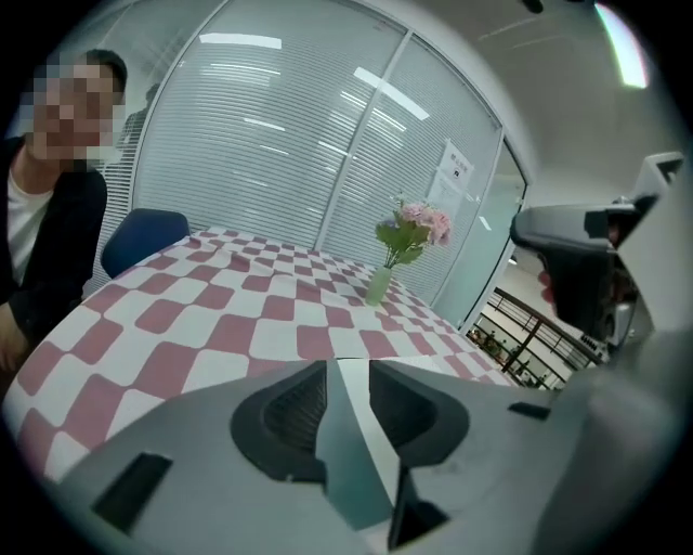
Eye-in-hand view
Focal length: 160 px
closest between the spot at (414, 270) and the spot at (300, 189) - the spot at (300, 189)
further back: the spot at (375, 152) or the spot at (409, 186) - the spot at (409, 186)
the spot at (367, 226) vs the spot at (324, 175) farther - the spot at (367, 226)
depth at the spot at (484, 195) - 1008 mm
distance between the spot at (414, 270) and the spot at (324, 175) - 838 mm
